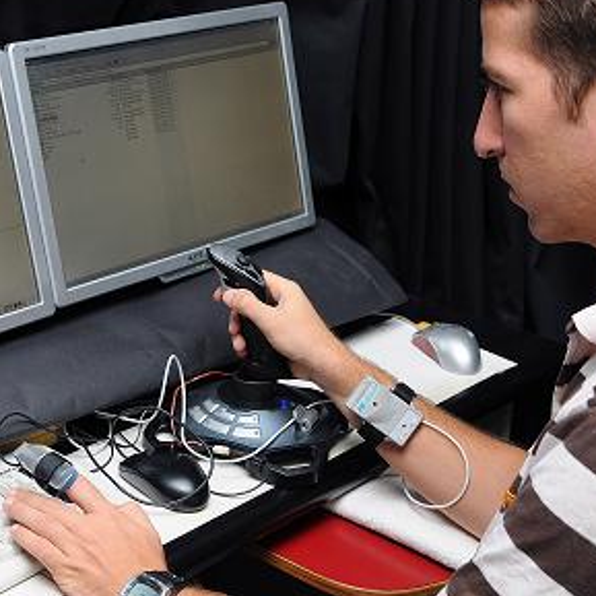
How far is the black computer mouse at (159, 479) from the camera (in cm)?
116.1
